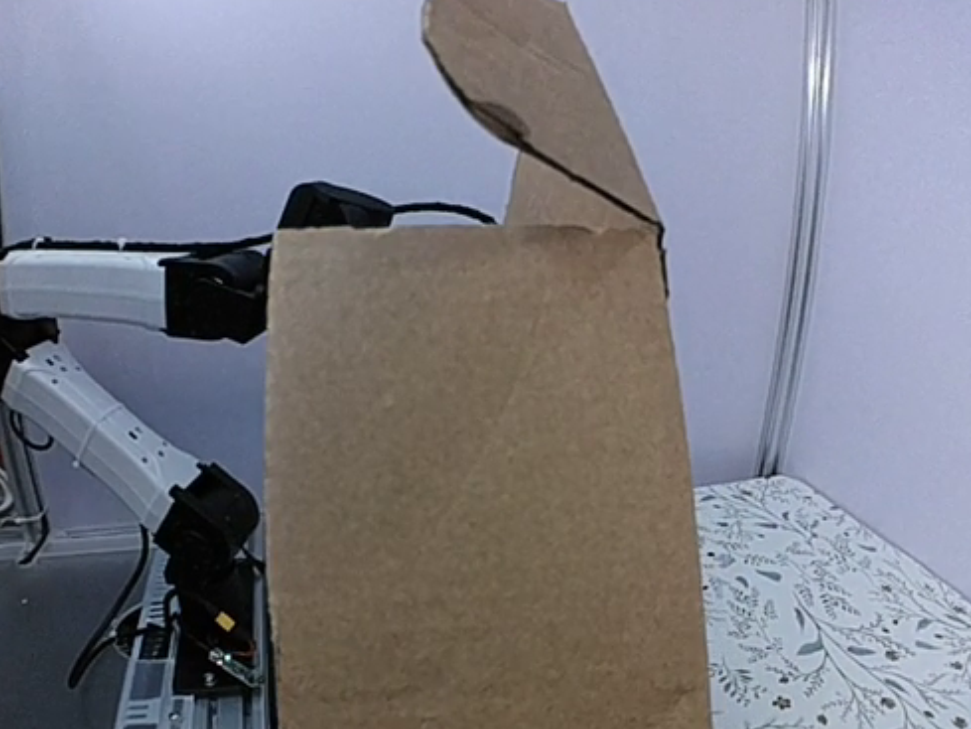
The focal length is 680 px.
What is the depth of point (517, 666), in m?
0.085
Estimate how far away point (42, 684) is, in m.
0.484
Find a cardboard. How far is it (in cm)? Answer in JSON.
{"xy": [489, 616], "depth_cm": 8.6}
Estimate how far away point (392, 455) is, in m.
0.088
